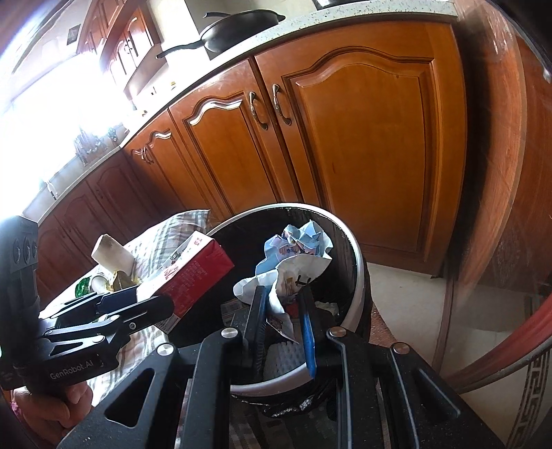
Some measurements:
Does the camera see the spot at (165, 73) from a shorter distance than the spot at (236, 97)? Reply YES or NO. NO
If I'm looking through this camera, how far away is the spot at (343, 180)? 525 mm
How do the spot at (224, 104) and the spot at (141, 338) compare, which is closer to the camera? The spot at (141, 338)
Identify the one closer to the camera: the spot at (347, 122) or the spot at (417, 314). The spot at (347, 122)
I want to know how far the spot at (141, 338) is from the spot at (347, 122). 529 mm
